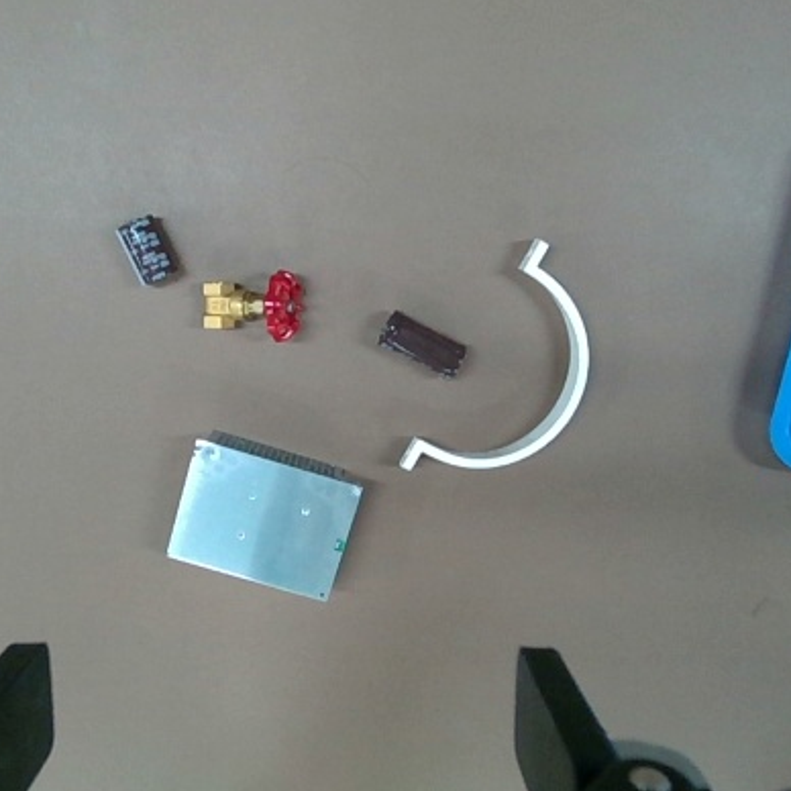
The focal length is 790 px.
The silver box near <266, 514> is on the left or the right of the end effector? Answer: left
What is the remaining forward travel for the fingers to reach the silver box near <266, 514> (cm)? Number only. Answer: 43.3
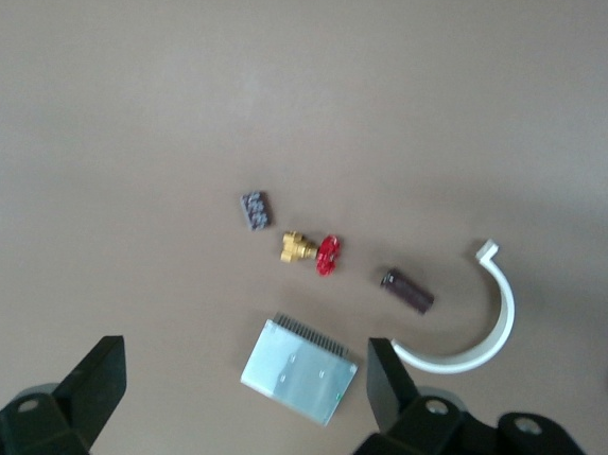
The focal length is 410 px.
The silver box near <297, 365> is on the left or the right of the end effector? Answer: right
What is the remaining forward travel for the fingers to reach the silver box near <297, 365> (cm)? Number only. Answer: 36.0
